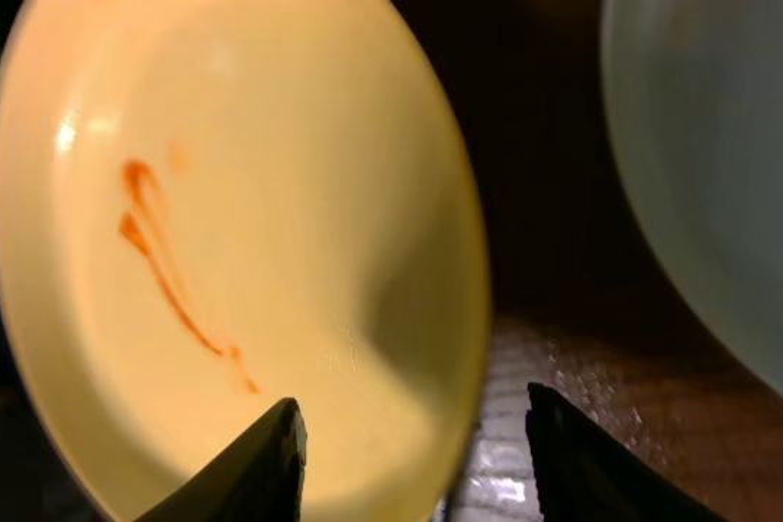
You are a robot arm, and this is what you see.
<question>After going 3 cm forward, am I still short of the yellow plate at 235,218?</question>
<answer>Yes.</answer>
<question>Looking at the image, is the yellow plate at 235,218 situated on the gripper's left or right?</question>
<answer>Left.</answer>
<question>Which one, up or down in the camera frame, makes the tool point straight at the yellow plate at 235,218?</question>
<answer>Up.</answer>
